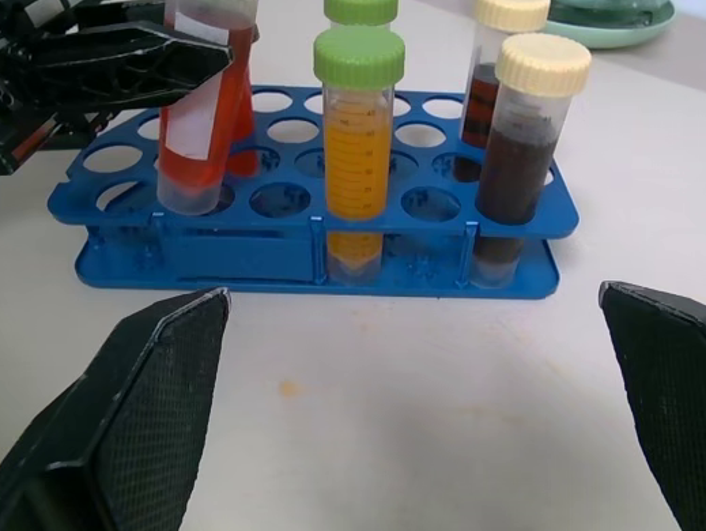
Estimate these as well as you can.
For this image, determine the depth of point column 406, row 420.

21.6 cm

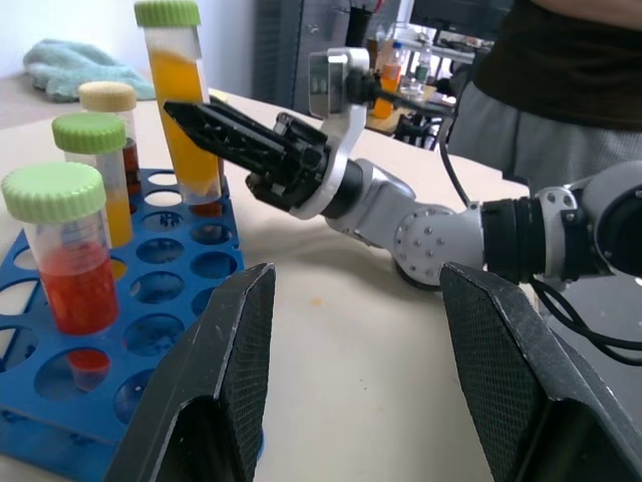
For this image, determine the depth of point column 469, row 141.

88.5 cm

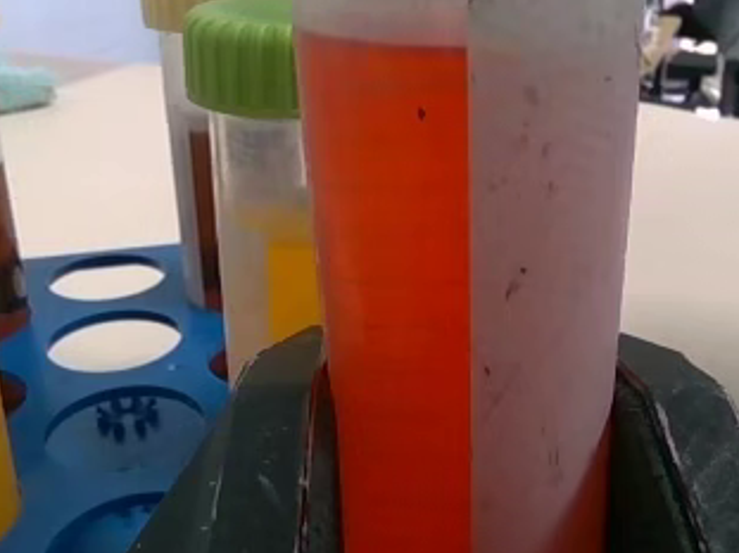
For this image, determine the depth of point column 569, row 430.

7.3 cm

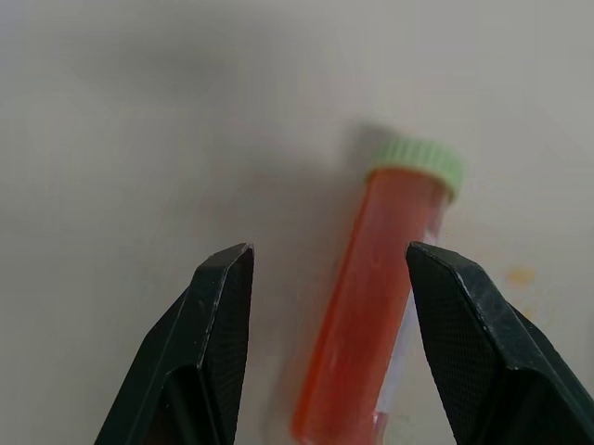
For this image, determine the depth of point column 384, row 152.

13.7 cm

